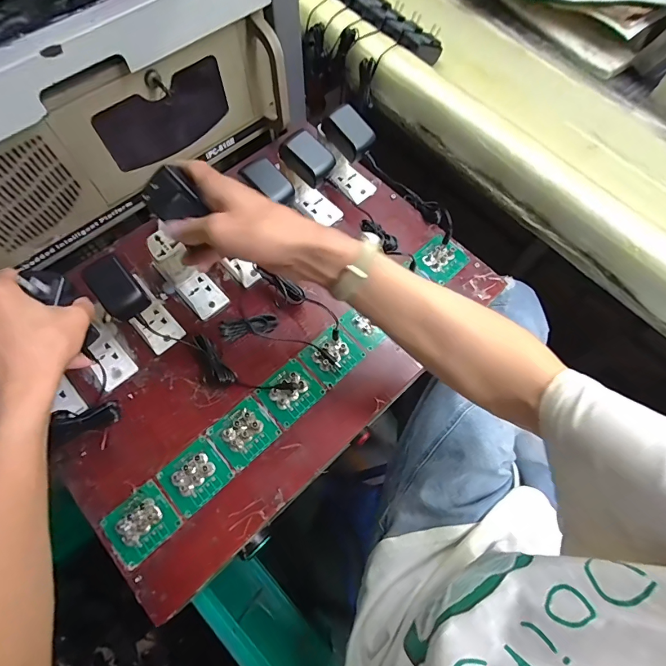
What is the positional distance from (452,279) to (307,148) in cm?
26.2

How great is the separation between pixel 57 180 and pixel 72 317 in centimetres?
22.2

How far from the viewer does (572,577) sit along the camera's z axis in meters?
0.269

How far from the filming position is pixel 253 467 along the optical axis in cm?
44.0

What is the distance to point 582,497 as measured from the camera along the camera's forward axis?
0.996 feet

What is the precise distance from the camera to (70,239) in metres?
0.523

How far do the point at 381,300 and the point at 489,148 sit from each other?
15.63 inches

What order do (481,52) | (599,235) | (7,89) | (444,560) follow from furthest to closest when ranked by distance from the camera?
(481,52) → (599,235) → (444,560) → (7,89)

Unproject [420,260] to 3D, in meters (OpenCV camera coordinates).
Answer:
(0.124, -0.103, 0.544)

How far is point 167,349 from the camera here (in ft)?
1.600

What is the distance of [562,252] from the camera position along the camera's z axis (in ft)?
1.820

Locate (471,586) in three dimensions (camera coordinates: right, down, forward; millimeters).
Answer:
(114, 209, 316)

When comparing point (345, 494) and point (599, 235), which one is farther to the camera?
point (345, 494)

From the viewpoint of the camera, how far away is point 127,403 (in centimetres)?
46.4

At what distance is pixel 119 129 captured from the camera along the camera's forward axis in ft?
1.591

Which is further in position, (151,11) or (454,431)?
(454,431)

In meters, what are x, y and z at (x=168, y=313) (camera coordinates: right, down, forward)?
(-0.219, -0.026, 0.509)

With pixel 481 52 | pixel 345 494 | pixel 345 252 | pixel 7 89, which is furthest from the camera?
pixel 345 494

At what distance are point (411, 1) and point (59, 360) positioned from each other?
953mm

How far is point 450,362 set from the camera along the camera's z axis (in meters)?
0.339

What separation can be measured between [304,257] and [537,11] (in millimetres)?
768

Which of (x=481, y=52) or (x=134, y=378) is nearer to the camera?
(x=134, y=378)

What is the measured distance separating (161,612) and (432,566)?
0.985 ft
